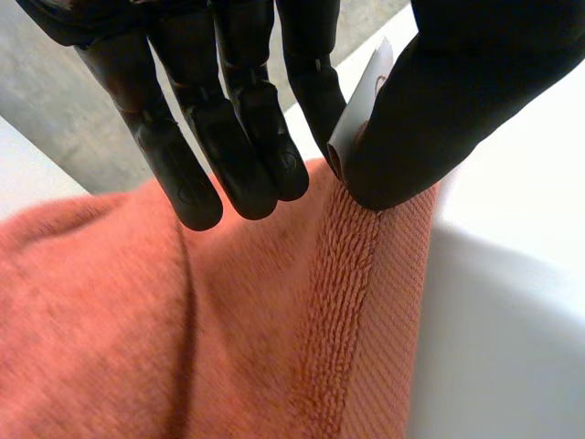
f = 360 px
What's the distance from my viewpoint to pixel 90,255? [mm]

165 mm

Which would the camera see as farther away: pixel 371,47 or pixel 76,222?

pixel 371,47

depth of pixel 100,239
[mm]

178 mm

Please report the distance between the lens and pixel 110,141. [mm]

445 mm

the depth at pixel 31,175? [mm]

361 mm

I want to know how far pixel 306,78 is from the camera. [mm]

161 mm

